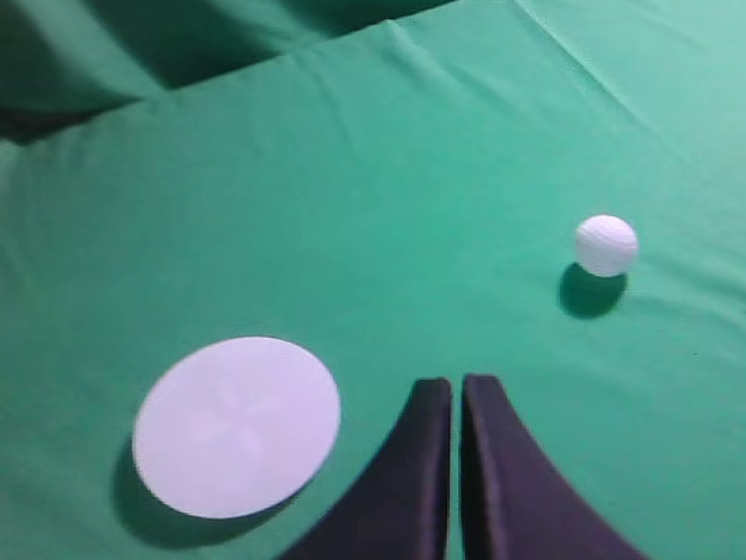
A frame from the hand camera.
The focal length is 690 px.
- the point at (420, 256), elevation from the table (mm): 0
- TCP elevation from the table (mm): 246
